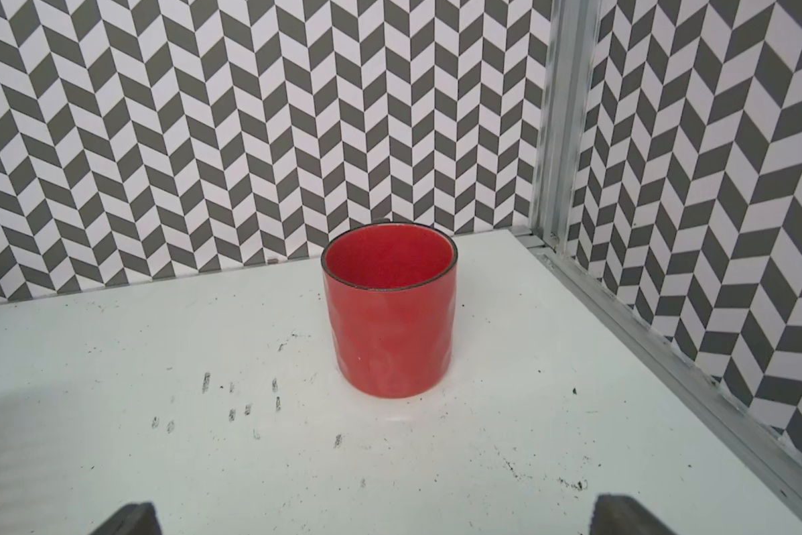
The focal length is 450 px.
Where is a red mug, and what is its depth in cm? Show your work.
Position in the image: (392, 311)
Endpoints: (327, 310), (455, 310)
Size in the image = 455 − 327 = 128 px
True size ≈ 8.1 cm
Depth = focal length × true size ÷ size in the image = 450 × 8.1 ÷ 128 = 28.5 cm
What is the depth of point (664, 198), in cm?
36.9
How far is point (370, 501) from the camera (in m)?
0.245
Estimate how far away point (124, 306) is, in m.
0.437
